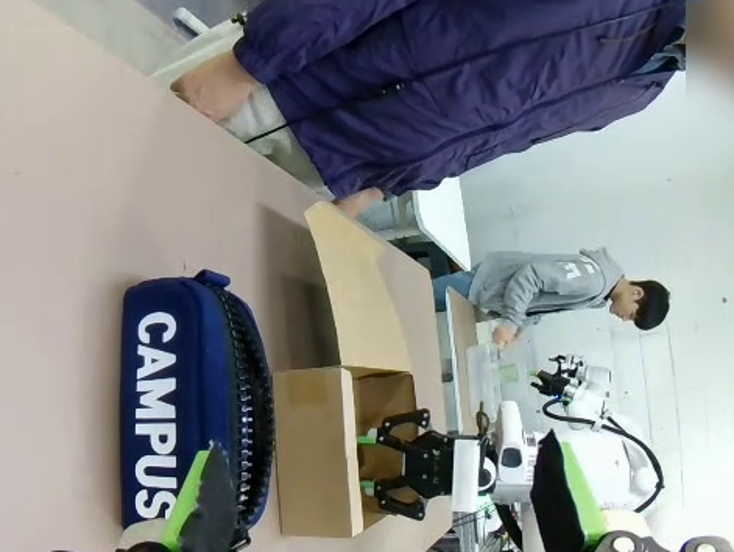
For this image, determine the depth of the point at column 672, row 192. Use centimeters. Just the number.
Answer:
333.0
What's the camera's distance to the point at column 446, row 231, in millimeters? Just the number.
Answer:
1572
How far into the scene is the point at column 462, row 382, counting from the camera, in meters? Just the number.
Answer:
2.226
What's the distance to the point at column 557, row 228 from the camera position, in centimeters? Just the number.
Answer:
357.6
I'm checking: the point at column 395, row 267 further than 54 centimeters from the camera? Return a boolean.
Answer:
true
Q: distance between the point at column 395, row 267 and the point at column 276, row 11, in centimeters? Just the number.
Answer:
58.7
